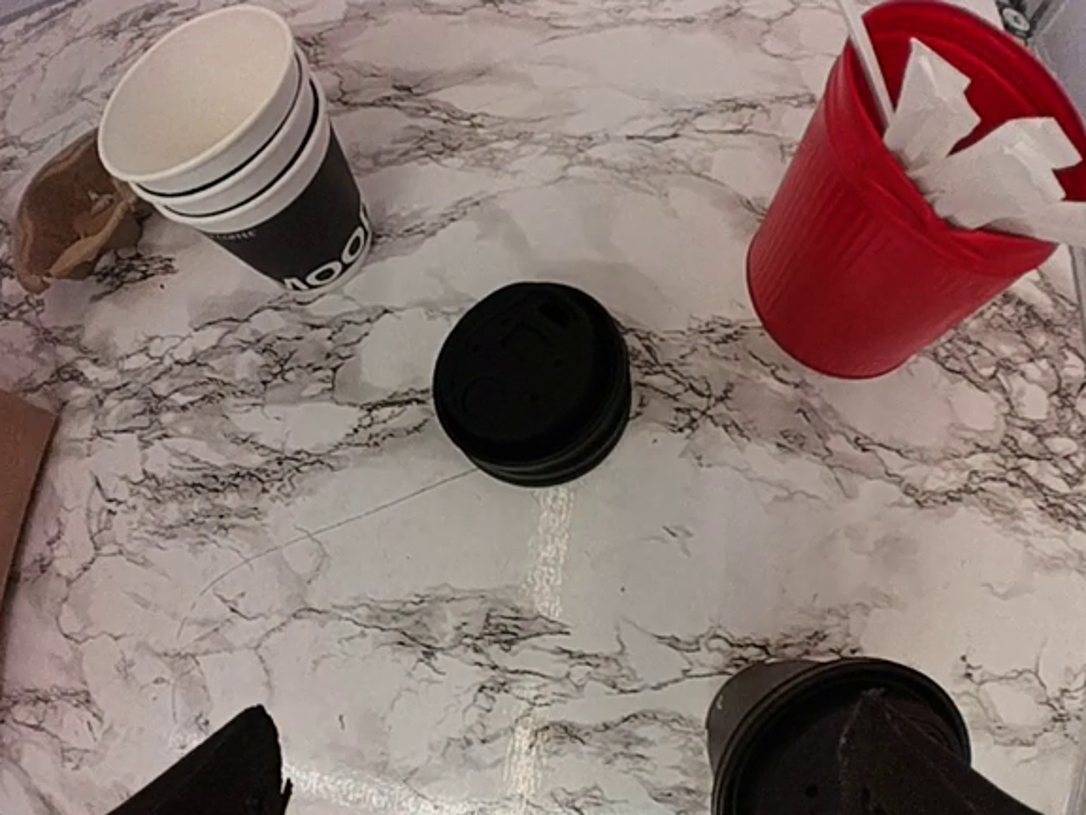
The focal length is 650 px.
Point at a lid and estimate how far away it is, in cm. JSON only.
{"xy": [530, 378], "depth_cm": 27.0}
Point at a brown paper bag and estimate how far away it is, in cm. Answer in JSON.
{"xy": [8, 429], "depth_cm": 28.7}
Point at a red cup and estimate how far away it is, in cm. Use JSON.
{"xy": [862, 278], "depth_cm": 21.8}
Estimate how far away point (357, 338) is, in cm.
32.4
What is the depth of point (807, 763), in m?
0.160
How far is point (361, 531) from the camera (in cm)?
30.3
